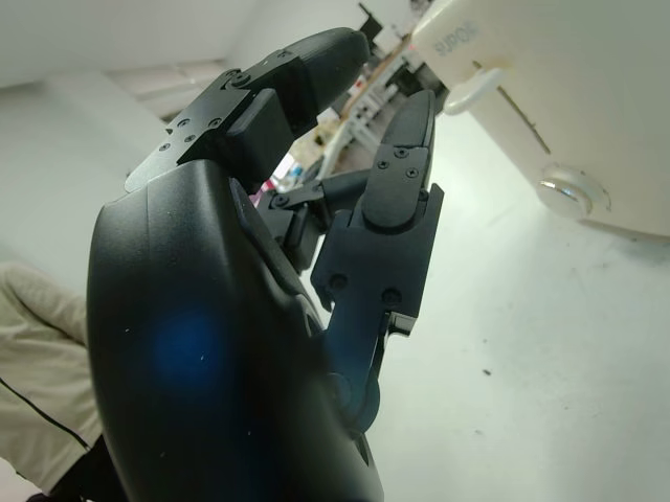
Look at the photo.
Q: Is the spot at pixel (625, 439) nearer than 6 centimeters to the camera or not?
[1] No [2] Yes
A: 1
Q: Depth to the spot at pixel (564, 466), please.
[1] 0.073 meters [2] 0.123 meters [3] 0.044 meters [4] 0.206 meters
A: 2
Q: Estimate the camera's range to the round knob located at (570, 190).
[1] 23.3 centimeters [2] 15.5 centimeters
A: 2
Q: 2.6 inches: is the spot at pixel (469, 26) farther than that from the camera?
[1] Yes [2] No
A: 1
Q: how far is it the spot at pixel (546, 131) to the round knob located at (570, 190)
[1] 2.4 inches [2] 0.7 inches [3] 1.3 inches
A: 3
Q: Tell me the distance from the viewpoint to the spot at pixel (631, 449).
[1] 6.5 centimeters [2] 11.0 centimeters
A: 2
